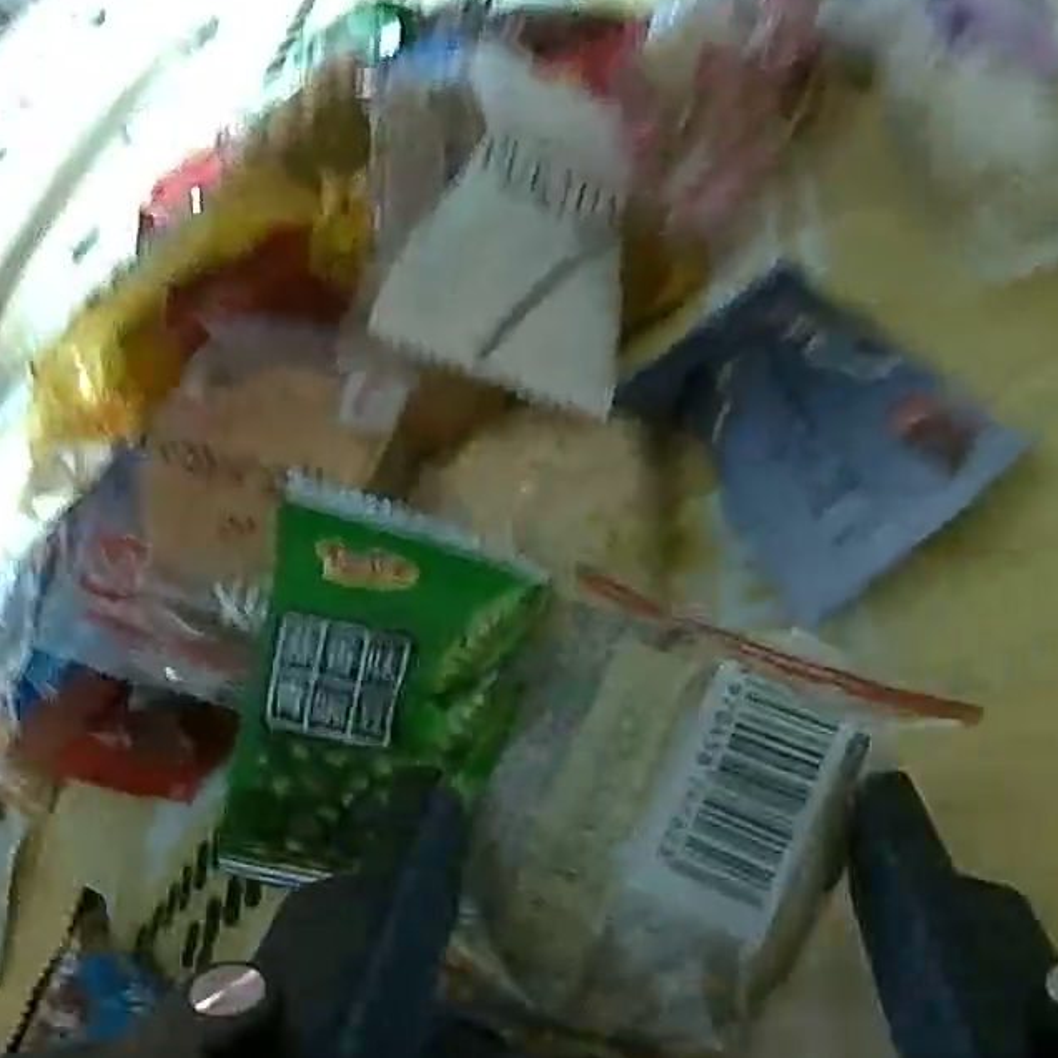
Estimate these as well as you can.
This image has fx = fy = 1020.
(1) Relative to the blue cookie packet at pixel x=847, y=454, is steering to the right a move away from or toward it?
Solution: Toward
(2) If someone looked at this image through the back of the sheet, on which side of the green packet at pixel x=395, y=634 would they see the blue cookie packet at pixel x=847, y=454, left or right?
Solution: Left
